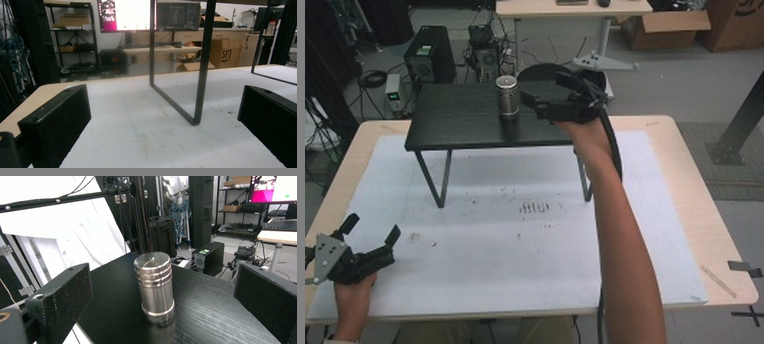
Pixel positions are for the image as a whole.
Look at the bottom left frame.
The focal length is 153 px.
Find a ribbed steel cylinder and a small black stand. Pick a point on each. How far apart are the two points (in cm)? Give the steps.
Ribbed steel cylinder: pixel (155, 286), depth ≈ 16.3 cm
Small black stand: pixel (210, 312), depth ≈ 19.3 cm
Difference across the image ≈ 8.1 cm
Depth difference = 19.3 - 16.3 = 3.0 cm
Distance = sqrt(difference across the image^2 + depth difference^2) = sqrt(8.1^2 + 3.0^2) = 8.6 cm
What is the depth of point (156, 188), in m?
2.363
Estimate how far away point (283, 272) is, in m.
1.620
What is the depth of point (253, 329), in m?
0.165
